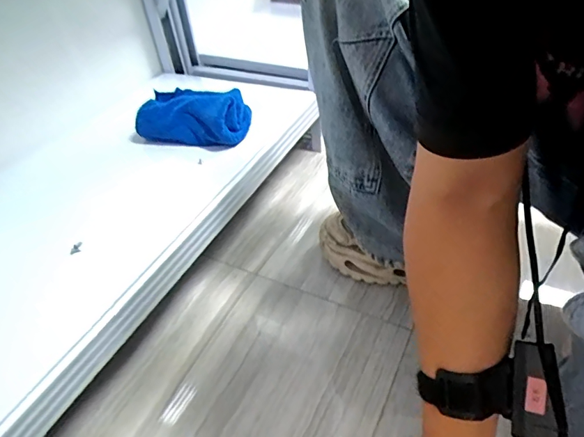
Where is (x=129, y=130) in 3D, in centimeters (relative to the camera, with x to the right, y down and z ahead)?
(-40.8, -22.1, 109.6)

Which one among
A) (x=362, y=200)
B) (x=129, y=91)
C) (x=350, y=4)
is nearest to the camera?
(x=350, y=4)

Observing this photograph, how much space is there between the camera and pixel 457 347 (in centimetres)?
32.9

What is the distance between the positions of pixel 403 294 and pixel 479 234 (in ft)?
1.162

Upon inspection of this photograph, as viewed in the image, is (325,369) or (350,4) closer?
(350,4)

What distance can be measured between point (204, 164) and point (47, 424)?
0.416 metres

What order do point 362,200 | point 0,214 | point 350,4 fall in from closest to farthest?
point 350,4
point 362,200
point 0,214

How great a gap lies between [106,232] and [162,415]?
0.503m

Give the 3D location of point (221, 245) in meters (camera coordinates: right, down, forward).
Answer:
(-0.123, 0.047, 0.759)

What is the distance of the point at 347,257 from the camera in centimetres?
67.8

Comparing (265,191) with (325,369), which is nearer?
(325,369)

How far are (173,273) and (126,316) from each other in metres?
0.083

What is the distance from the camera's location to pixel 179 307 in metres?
0.671

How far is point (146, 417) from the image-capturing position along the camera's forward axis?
0.546 m

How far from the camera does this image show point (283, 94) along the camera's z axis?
88.1 cm

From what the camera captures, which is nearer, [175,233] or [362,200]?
[362,200]

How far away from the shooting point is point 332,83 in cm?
47.6

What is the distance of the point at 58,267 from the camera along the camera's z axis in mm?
945

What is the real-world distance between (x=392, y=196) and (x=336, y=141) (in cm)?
9.8

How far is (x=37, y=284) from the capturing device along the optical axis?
941 mm

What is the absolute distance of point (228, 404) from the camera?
55.5 centimetres

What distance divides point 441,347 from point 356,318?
0.304 metres

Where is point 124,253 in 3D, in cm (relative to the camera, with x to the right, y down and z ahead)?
(-37.1, 7.8, 96.6)
